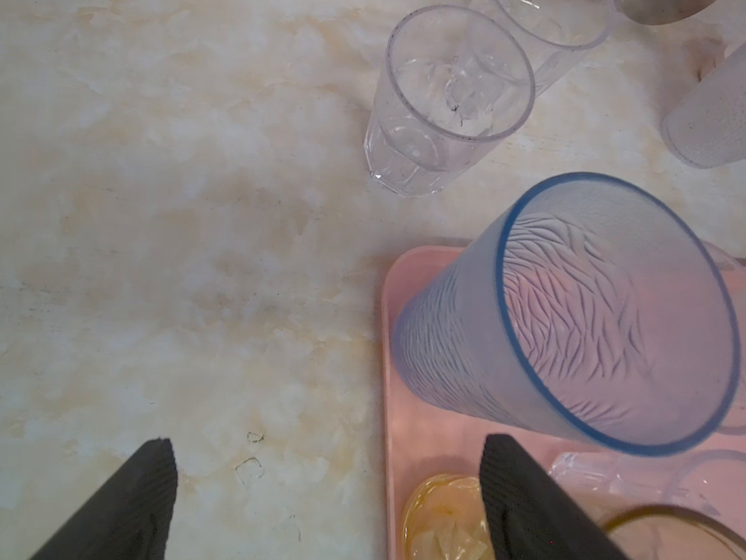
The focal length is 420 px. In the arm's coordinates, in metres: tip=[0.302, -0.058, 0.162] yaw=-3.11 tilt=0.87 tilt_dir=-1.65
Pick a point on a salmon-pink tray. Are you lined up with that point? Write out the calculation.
Salmon-pink tray: at (433, 444)
Going straight down, the gripper lands at: (286, 436)
Offset right in the image ≈ 0.084 m
Offset up in the image ≈ -0.006 m
Image right, in the arm's axes = (cos(yaw), sin(yaw)) = (cos(-3.11), sin(-3.11)) = (-1.000, -0.032)
Image up, in the arm's axes = (-sin(yaw), cos(yaw)) = (0.032, -1.000)
Move = offset right × image right + offset up × image up = 0.084 × (-1.000, -0.032) + (-0.006) × (0.032, -1.000) = (-0.084, 0.003) m
Goal = tip + move = (0.302, -0.058) + (-0.084, 0.003) = (0.218, -0.055) m
Distance to move = √((-0.084)² + 0.003²) = 0.084 m
Lined up (within 0.02 m)? 0.084 ≥ 0.02, so no
